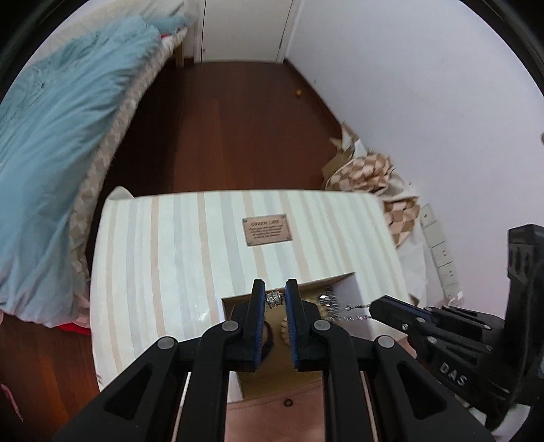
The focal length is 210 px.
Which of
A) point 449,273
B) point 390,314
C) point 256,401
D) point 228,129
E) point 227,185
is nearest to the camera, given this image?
point 390,314

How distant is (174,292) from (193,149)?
89.8 cm

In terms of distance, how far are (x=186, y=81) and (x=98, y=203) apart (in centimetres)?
150.4

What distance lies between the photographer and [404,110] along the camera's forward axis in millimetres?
687

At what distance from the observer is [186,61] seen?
1.414 meters

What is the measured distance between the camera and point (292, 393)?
233 mm

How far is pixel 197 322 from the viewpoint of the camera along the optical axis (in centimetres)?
25.7

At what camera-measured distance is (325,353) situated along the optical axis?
6.5 cm

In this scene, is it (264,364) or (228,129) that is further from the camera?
(228,129)

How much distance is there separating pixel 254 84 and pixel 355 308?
1.718 metres

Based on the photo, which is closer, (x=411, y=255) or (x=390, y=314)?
(x=390, y=314)

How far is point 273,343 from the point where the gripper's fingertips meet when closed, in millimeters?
180

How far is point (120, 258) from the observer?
0.867ft

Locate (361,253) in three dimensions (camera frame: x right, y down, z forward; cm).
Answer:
(16.0, 4.1, 35.7)

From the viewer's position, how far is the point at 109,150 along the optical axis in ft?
1.246

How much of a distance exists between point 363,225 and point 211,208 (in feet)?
0.930

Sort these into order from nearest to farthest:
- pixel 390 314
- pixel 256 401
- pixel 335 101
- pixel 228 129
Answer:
pixel 390 314, pixel 256 401, pixel 228 129, pixel 335 101

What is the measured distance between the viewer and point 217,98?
3.937 ft

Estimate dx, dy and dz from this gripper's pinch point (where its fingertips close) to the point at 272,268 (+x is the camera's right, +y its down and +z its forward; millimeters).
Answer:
(-1, 22, 182)

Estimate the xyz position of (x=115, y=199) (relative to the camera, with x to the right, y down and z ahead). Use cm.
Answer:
(-29.4, -5.8, 30.5)

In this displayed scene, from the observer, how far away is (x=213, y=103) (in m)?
1.163

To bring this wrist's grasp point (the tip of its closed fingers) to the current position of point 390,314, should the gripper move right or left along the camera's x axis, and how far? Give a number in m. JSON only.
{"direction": "right", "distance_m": 0.092}

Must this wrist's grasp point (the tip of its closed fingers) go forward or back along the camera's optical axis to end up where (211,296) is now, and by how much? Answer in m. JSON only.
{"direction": "forward", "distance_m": 0.146}

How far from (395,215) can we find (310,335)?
0.793 metres

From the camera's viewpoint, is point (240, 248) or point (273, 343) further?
point (240, 248)

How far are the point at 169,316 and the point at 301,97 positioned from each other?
66.54 inches

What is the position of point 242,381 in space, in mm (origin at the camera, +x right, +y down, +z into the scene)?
(-43, 208, 230)
